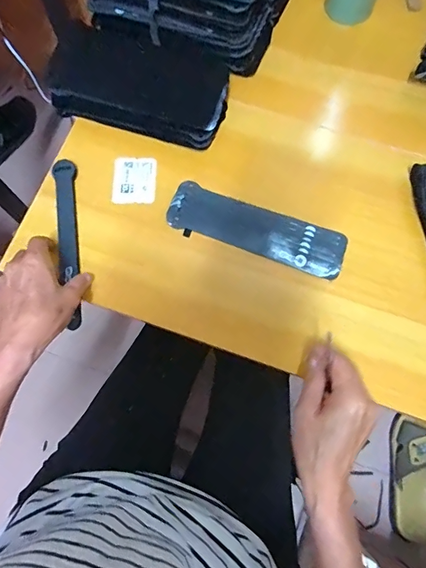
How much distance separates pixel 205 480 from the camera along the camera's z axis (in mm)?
535

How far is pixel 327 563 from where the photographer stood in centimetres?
32.1

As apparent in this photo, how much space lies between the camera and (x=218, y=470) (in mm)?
537

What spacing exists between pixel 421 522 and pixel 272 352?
636 millimetres

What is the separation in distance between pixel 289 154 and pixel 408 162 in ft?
0.474

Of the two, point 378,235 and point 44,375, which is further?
point 44,375

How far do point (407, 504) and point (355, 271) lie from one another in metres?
0.609

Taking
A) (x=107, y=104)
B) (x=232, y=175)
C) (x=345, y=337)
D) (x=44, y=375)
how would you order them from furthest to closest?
(x=44, y=375)
(x=107, y=104)
(x=232, y=175)
(x=345, y=337)

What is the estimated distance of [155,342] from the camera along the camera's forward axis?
1.803 ft

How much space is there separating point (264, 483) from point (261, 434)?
0.193ft

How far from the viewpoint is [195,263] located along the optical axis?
45.3 cm

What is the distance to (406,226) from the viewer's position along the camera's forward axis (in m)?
0.468

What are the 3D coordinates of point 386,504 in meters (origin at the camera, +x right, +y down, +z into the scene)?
(0.350, 0.446, 0.822)

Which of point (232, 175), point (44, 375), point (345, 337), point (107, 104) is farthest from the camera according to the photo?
point (44, 375)

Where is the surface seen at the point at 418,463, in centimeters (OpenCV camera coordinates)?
(40.2, 35.2, 79.9)

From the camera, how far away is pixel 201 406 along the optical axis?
559 mm

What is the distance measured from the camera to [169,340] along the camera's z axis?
0.555m

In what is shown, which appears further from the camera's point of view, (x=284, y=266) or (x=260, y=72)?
(x=260, y=72)

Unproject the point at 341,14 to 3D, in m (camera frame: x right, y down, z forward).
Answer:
(0.173, -0.361, 0.546)

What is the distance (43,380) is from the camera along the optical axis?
89.2cm

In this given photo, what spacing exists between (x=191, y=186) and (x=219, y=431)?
0.324 metres

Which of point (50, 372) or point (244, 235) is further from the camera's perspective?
point (50, 372)

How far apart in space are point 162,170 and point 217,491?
41.2cm
